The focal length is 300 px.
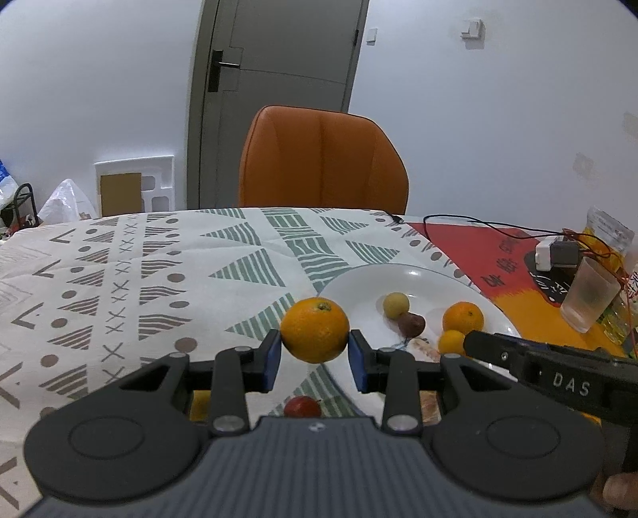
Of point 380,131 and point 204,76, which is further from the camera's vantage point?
point 204,76

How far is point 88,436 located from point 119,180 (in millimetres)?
1635

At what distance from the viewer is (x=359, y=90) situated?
4.708 feet

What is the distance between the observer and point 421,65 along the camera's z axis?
987 millimetres

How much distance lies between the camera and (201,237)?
353 millimetres

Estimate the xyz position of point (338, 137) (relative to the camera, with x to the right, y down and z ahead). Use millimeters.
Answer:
(59, -339, 731)

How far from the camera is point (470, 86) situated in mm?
795

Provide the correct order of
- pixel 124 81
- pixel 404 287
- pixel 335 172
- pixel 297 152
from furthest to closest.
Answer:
pixel 124 81 → pixel 335 172 → pixel 297 152 → pixel 404 287

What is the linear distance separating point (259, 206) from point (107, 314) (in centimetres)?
43.1

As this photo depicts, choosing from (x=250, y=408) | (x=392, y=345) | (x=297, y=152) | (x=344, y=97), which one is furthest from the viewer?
(x=344, y=97)

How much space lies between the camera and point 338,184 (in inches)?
30.29

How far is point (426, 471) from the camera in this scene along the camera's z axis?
0.145 ft

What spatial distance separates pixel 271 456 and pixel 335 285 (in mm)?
214

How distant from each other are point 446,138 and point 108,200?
1628 mm

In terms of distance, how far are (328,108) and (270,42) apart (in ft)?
1.687

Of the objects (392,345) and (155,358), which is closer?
(155,358)

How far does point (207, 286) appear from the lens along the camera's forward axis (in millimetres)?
281

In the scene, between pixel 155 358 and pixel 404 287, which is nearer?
pixel 155 358

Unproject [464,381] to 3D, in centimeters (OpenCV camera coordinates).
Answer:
(4.4, 3.4, 7.5)

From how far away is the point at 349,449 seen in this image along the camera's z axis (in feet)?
0.171

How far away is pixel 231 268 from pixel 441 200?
0.952 meters

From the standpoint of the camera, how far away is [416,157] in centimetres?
113.2

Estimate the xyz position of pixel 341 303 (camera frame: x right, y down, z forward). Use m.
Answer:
(0.022, 0.033, 0.258)
